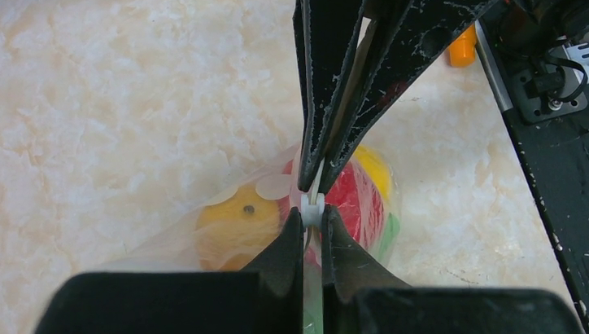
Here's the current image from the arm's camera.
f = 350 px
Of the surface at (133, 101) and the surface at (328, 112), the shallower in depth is the surface at (328, 112).
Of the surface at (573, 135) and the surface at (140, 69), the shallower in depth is the surface at (573, 135).
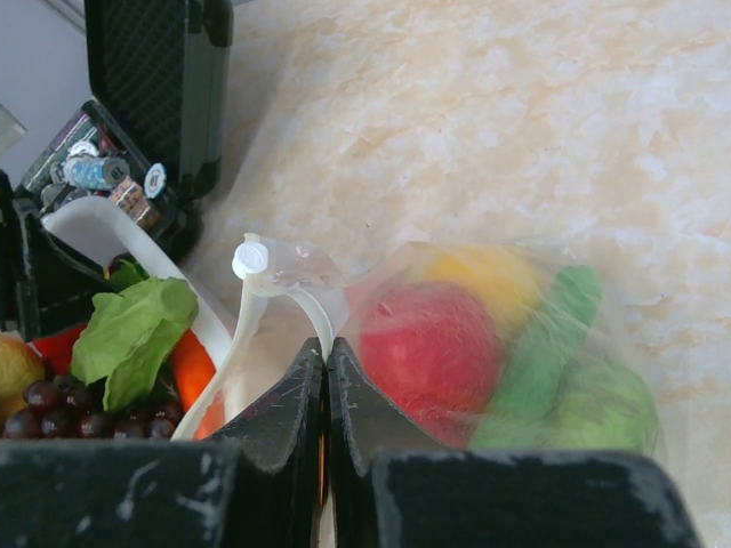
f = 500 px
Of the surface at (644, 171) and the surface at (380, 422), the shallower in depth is the surface at (380, 422).
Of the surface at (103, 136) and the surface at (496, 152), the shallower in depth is the surface at (496, 152).
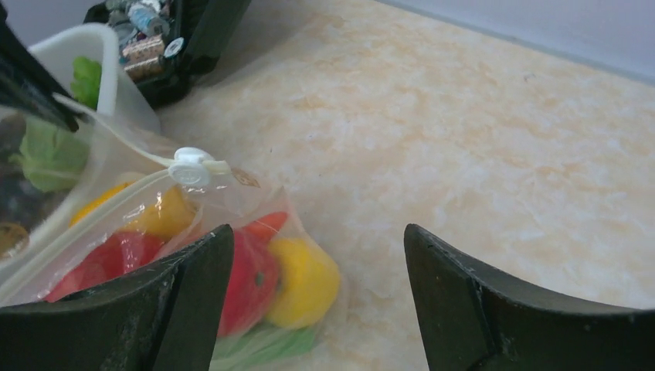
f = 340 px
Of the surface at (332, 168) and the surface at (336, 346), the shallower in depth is the surface at (336, 346).
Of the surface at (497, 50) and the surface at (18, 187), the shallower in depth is the surface at (18, 187).
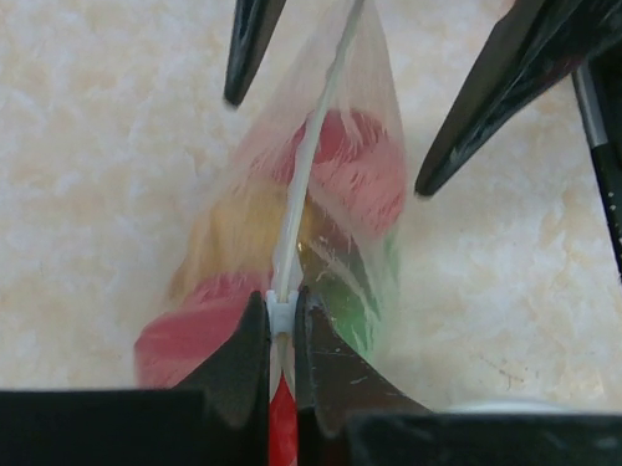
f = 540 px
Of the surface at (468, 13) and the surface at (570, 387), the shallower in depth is the surface at (570, 387).
